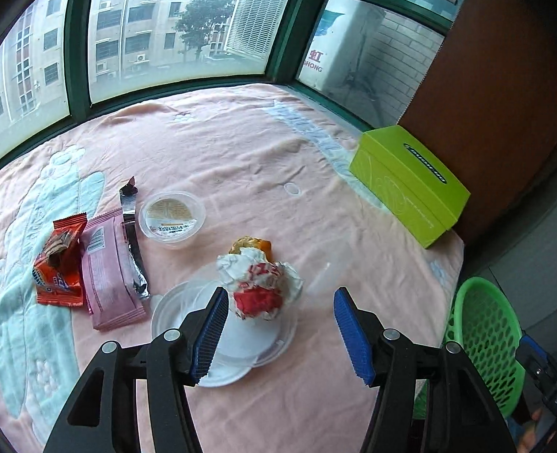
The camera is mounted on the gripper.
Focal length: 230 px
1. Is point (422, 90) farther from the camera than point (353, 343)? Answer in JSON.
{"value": true}
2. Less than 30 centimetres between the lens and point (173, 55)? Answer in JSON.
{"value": false}
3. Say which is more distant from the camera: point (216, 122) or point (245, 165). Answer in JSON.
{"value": "point (216, 122)"}
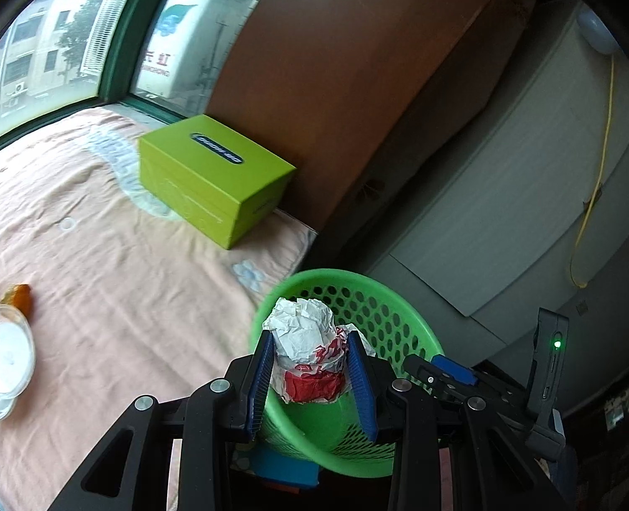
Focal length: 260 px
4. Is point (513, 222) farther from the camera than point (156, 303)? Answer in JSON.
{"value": true}
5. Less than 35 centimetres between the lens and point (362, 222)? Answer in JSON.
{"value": false}
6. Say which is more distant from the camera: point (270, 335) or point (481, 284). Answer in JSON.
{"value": "point (481, 284)"}
